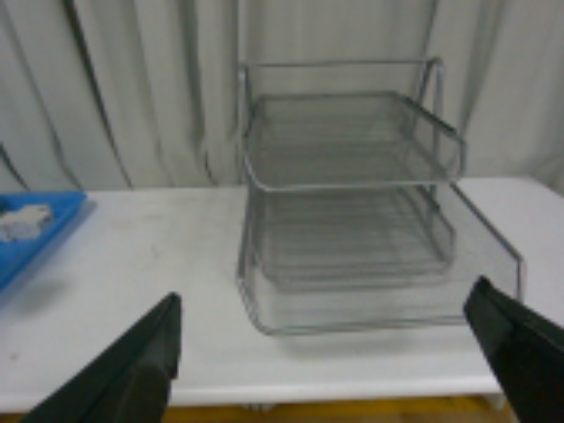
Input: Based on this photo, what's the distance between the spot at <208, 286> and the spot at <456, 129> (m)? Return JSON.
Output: {"estimate_m": 0.547}
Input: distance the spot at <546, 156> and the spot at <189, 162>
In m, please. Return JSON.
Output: {"estimate_m": 0.723}
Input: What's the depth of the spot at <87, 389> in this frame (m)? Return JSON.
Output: {"estimate_m": 0.065}
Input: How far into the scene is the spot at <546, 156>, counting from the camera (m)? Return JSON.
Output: {"estimate_m": 0.709}
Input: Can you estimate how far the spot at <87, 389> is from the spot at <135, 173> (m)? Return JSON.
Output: {"estimate_m": 0.712}
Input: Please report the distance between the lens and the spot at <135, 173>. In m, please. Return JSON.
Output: {"estimate_m": 0.716}
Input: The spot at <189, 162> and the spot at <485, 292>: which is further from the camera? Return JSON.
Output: {"estimate": "spot at <189, 162>"}
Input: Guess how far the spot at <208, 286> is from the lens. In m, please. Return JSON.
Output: {"estimate_m": 0.493}
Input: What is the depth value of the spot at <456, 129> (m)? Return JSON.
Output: {"estimate_m": 0.674}
